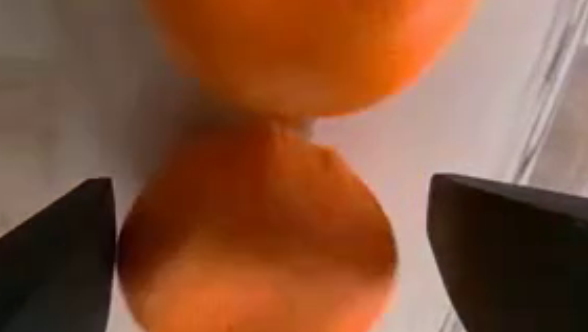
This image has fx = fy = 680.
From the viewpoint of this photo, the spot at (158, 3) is 0.08 metres away.
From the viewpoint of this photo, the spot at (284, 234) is 0.10 metres away.
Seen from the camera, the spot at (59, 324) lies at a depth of 0.08 metres.
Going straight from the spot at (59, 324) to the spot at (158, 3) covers 0.04 metres.
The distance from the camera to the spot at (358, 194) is 0.10 metres.
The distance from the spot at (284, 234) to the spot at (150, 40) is 0.04 metres.
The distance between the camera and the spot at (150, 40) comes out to 0.10 metres.
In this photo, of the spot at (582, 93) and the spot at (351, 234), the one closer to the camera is the spot at (351, 234).
